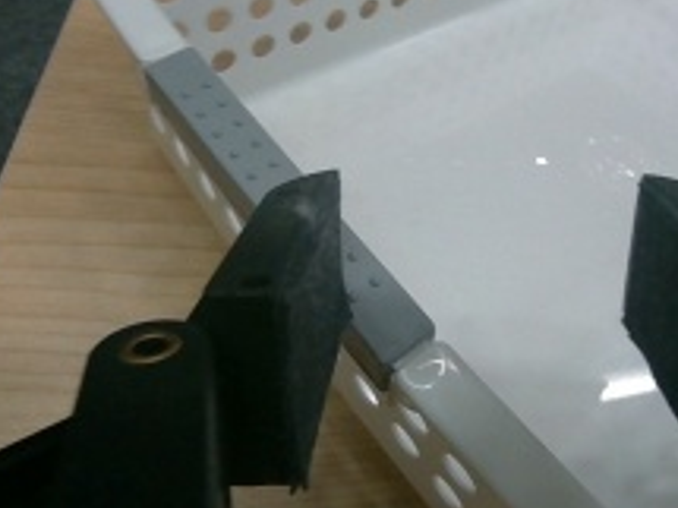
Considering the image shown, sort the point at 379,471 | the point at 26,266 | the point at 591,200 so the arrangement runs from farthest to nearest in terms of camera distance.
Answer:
the point at 591,200 > the point at 26,266 > the point at 379,471

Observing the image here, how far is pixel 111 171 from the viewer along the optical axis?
225mm

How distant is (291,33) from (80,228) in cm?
9.3

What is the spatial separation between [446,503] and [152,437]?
0.332 feet

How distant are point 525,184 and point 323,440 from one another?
11.3 cm

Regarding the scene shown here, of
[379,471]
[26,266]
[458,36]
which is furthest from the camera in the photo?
[458,36]

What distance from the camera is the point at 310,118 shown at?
245 mm

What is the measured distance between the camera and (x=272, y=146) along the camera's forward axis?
0.133 m

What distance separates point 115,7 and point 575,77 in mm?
184

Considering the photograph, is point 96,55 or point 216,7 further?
point 96,55

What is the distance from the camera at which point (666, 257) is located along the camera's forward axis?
8.6 centimetres

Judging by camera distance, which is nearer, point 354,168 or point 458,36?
point 354,168

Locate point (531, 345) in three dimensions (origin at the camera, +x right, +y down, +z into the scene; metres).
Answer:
(0.058, 0.027, 0.201)

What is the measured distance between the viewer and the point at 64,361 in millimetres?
192

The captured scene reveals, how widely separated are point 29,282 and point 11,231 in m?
0.019

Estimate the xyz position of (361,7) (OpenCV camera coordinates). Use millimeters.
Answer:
(8, -90, 246)

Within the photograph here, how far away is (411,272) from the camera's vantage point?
0.213m

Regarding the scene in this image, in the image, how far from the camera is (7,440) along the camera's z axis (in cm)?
18.1

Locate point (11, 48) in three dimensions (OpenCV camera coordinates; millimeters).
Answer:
(-518, -329, 1142)

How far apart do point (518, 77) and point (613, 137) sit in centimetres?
4.5

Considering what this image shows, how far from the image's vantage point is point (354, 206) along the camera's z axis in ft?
0.740

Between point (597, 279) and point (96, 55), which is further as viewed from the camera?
point (96, 55)

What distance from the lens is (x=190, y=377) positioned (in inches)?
2.65
